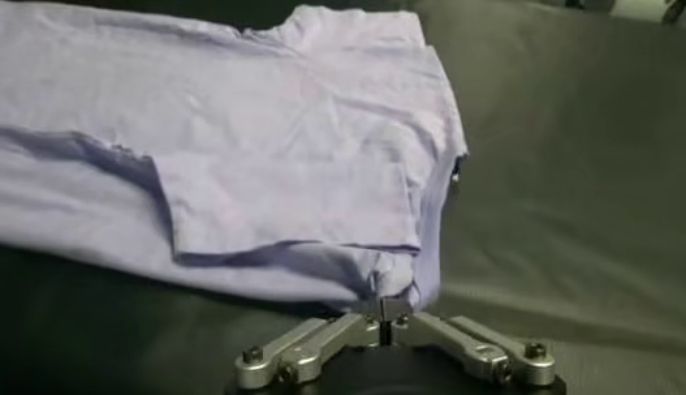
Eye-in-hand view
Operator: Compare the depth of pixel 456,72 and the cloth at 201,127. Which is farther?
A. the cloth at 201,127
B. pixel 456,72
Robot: B. pixel 456,72
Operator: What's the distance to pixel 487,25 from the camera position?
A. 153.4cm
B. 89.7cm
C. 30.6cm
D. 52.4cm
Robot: D. 52.4cm
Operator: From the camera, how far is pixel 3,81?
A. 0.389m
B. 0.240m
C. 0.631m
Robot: A. 0.389m
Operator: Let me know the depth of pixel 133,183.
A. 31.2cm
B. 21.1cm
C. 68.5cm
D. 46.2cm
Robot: A. 31.2cm
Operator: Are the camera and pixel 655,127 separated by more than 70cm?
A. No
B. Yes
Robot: A. No
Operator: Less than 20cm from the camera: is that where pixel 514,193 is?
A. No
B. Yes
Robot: A. No
